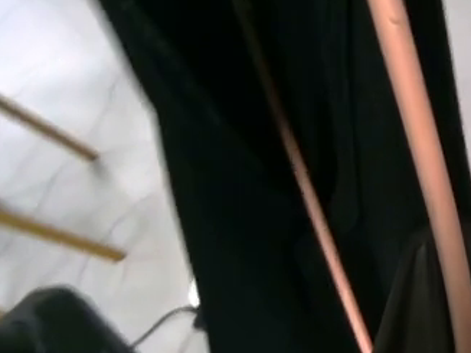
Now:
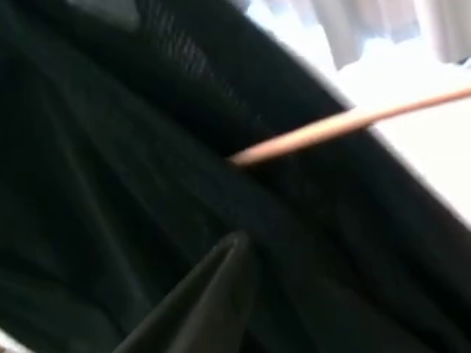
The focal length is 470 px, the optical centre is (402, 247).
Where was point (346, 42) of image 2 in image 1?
out of view
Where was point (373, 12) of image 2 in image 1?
out of view
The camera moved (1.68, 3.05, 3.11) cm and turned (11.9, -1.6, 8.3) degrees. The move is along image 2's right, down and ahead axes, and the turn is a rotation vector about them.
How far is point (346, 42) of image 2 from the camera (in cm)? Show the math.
Same point in image 1: out of view, so can't triangulate
Estimated depth ≈ 189.3 cm
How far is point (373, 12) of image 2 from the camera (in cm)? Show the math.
Same point in image 1: out of view, so can't triangulate
Estimated depth ≈ 180.8 cm
